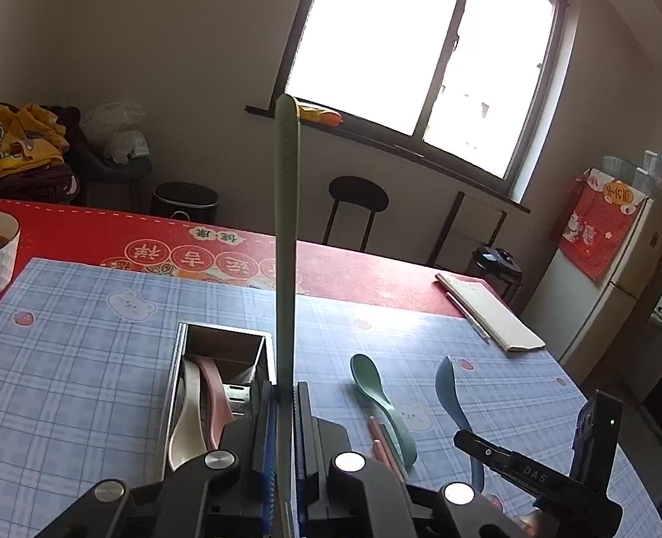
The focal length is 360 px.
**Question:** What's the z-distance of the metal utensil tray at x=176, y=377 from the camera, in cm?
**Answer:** about 26.9 cm

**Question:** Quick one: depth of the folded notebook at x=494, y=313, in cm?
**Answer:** about 72.4 cm

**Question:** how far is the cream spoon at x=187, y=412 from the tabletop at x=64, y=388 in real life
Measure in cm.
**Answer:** about 12.2 cm

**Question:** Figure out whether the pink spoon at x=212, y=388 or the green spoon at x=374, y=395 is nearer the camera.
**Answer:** the pink spoon

